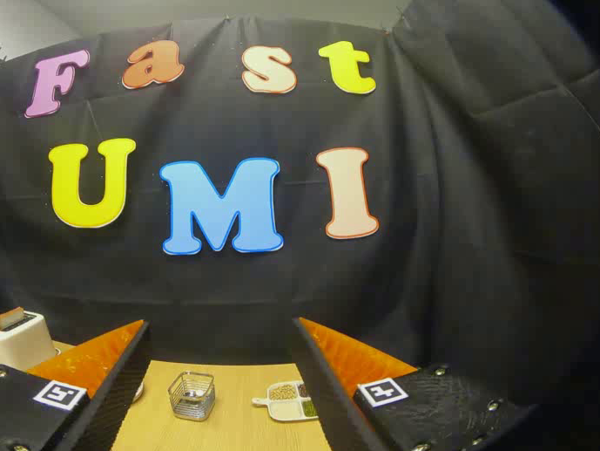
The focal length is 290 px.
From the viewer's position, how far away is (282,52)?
807mm

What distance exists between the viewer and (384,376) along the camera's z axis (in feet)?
0.309

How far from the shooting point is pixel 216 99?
0.753m

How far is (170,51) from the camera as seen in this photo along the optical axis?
0.732 metres

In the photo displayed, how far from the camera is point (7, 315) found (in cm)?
38.7

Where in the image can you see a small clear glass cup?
(191, 394)

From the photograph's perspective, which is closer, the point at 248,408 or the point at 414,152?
the point at 248,408

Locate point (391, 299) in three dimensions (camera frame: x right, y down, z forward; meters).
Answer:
(0.290, 0.252, 0.817)

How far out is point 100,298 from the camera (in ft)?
2.189

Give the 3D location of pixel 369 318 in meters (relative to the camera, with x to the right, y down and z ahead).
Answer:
(0.225, 0.315, 0.807)

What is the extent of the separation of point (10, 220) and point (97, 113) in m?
0.539

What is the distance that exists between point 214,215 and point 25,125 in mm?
845

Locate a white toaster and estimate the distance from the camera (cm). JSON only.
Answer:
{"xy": [11, 335], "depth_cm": 33.7}

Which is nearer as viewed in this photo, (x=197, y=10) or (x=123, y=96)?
(x=123, y=96)

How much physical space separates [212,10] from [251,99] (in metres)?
1.561

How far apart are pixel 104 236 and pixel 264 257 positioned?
46.8cm

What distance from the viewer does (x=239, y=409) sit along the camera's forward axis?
0.468 metres

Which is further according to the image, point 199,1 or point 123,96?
point 199,1

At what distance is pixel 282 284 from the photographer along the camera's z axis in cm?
76.7
